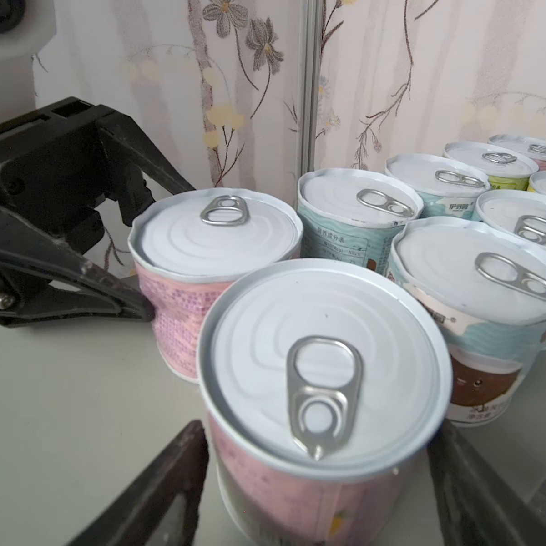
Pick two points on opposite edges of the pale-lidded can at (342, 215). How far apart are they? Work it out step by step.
Real span ≈ 5.7 cm
Endpoints: (297, 205), (401, 228)
Span in the image = sqrt((401 - 297)^2 + (228 - 205)^2) = 107 px
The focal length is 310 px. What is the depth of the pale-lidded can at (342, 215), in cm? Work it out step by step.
Depth = focal length * real span / span in the image = 310 * 5.7 / 107 = 16.5 cm
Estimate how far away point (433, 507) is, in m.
0.11
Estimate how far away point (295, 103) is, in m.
0.80
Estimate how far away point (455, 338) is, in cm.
11.7
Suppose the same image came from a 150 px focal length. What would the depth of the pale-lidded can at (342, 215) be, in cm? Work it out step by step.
Depth = focal length * real span / span in the image = 150 * 5.7 / 107 = 8.0 cm
